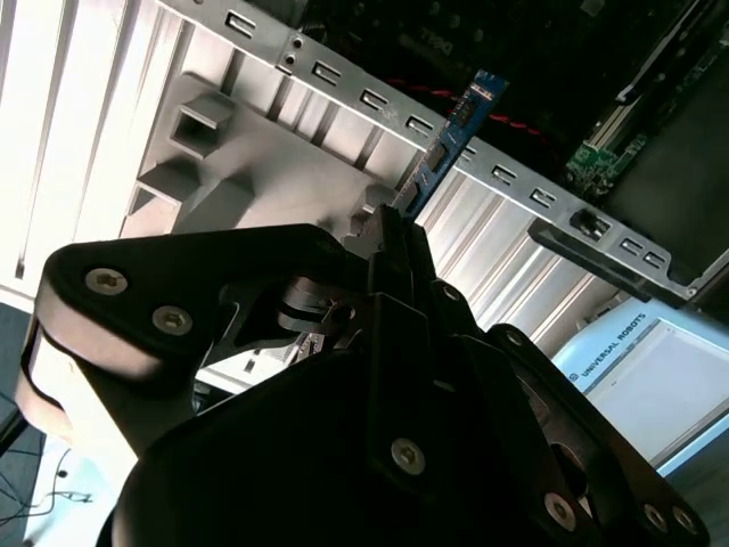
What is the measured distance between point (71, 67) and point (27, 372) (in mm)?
348

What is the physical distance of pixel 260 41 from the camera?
0.586 ft

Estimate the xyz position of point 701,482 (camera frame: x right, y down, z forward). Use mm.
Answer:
(1605, 1009, 2119)

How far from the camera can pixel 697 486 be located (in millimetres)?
2133

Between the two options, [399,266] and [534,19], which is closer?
[399,266]

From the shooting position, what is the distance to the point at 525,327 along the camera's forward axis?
17.61 inches

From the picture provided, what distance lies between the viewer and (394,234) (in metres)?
0.14

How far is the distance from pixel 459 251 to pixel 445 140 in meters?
0.26

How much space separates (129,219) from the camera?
0.39 metres

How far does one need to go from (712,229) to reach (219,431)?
0.30m

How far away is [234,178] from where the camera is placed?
0.37 metres

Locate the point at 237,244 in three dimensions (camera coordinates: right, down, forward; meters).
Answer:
(-0.028, -0.006, 0.102)

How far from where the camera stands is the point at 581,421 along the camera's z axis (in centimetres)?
10.1

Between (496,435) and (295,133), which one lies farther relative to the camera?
(295,133)

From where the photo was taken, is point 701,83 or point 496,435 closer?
point 496,435

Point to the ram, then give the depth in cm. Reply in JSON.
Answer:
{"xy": [452, 131], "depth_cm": 15.5}

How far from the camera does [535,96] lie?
0.33 metres

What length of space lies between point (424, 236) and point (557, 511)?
10.2 cm
